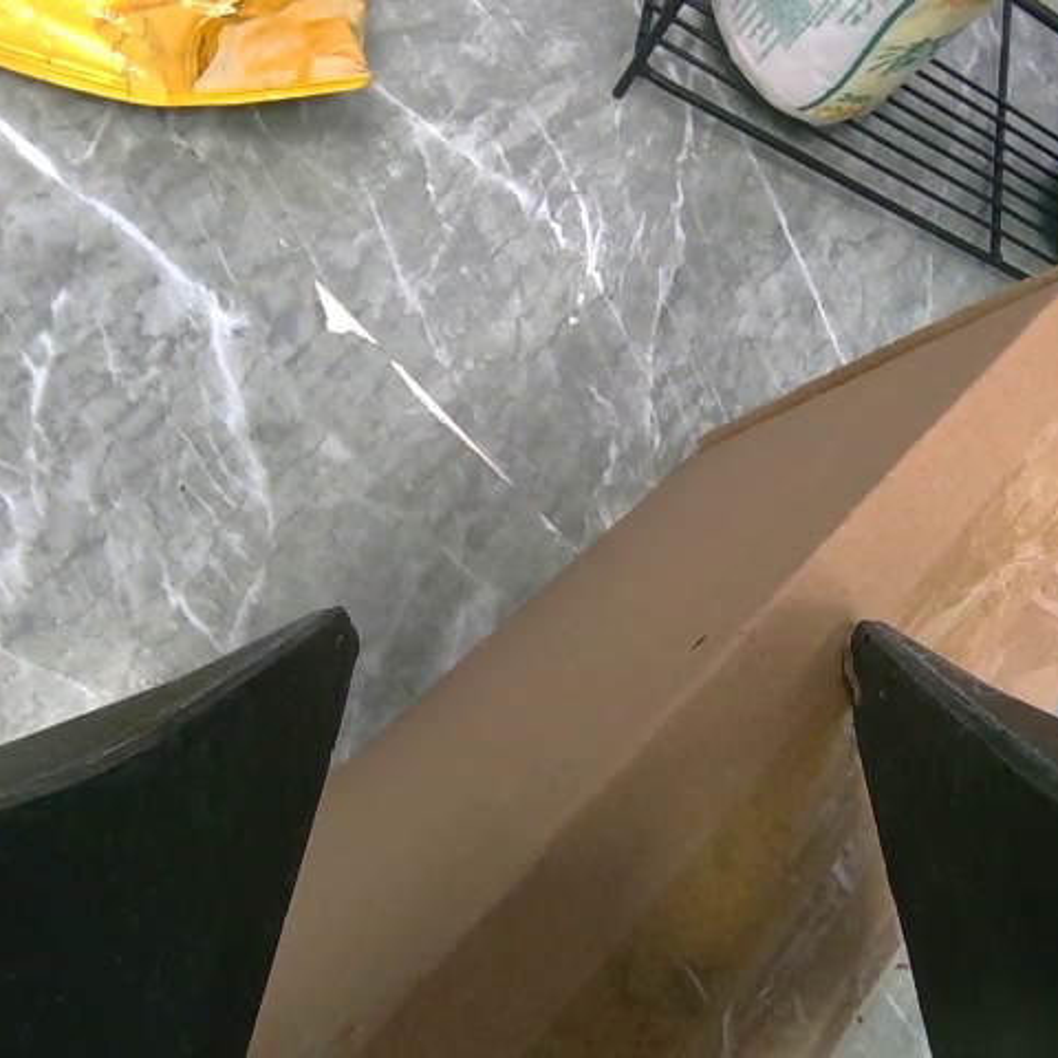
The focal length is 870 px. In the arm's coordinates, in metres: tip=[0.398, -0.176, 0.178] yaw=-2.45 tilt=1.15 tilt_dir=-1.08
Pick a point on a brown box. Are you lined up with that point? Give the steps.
Brown box: at (605, 849)
Going straight down, the gripper lands at: (438, 680)
Offset right in the picture ≈ -0.005 m (measured in the arm's xy plane; from this camera angle, the point appears right of the landing spot)
Offset up in the picture ≈ -0.032 m
Picture right, in the arm's axes = (cos(yaw), sin(yaw)) = (cos(-2.45), sin(-2.45)) = (-0.770, -0.638)
Picture up, in the arm's axes = (-sin(yaw), cos(yaw)) = (0.638, -0.770)
Move = offset right × picture right + offset up × picture up = -0.005 × (-0.770, -0.638) + (-0.032) × (0.638, -0.770) = (-0.017, 0.028) m
Target = tip + move = (0.398, -0.176) + (-0.017, 0.028) = (0.381, -0.148) m
Distance to move = √((-0.017)² + 0.028²) = 0.033 m
Lined up (within 0.02 m)? 0.033 ≥ 0.02, so no
